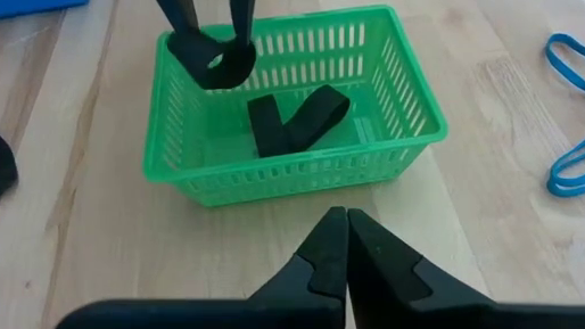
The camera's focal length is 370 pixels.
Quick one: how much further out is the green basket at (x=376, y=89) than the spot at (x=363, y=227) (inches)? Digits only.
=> 6.6
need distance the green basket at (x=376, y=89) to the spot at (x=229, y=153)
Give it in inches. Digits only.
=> 4.4
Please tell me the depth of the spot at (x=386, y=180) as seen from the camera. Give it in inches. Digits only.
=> 9.0
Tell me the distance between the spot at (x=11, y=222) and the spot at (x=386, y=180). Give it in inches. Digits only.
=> 9.1
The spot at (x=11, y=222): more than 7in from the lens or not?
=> yes
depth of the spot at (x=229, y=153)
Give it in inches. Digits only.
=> 9.8
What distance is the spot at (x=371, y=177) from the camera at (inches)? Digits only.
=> 8.4
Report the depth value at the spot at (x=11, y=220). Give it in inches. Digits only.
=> 9.3
